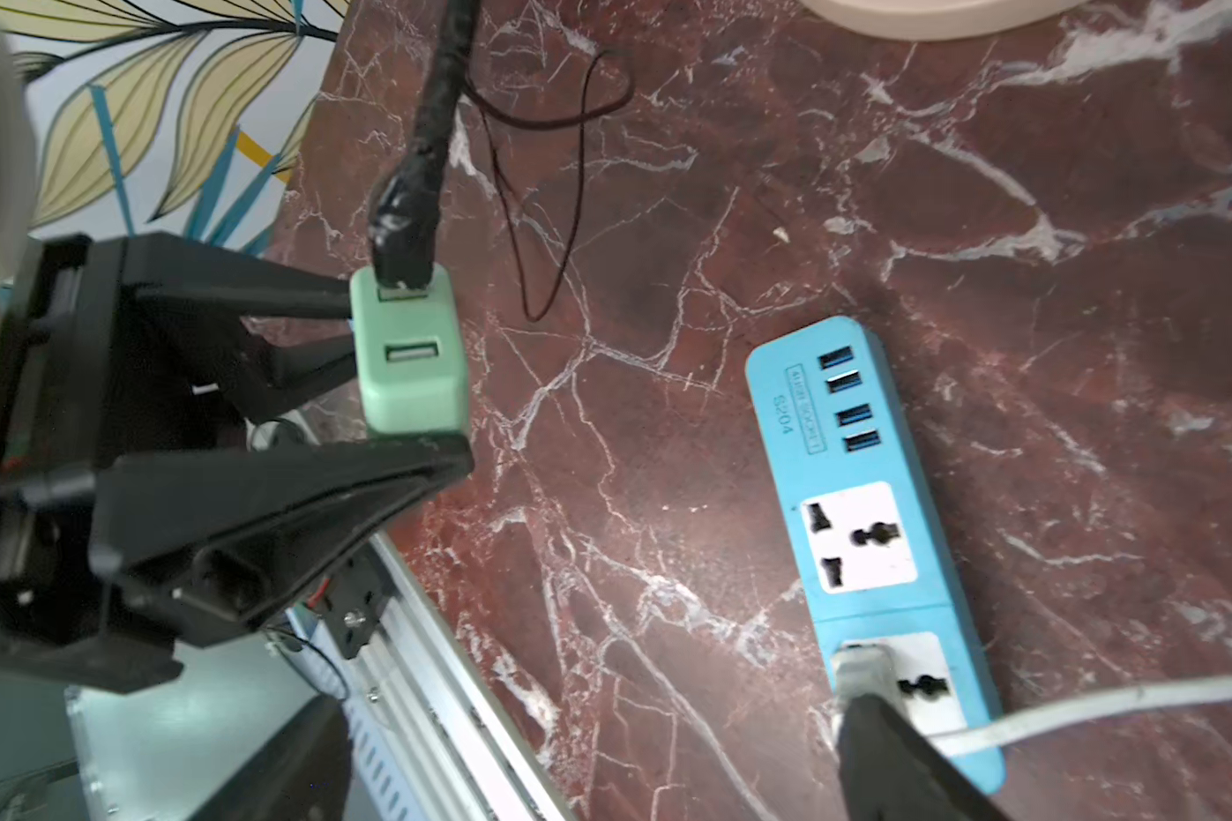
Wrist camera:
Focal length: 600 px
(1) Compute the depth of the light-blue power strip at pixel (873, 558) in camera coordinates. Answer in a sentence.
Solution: The distance between the lens and the light-blue power strip at pixel (873, 558) is 21.9 cm.
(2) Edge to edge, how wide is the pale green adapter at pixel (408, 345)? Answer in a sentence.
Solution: Measured across, the pale green adapter at pixel (408, 345) comes to 2.5 cm.
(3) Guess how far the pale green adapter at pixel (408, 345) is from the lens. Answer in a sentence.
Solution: From where the picture was taken, the pale green adapter at pixel (408, 345) is about 14.6 cm away.
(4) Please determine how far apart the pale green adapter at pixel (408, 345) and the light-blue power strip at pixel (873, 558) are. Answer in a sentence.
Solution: The light-blue power strip at pixel (873, 558) lies at a distance from the pale green adapter at pixel (408, 345) of about 17.9 cm.
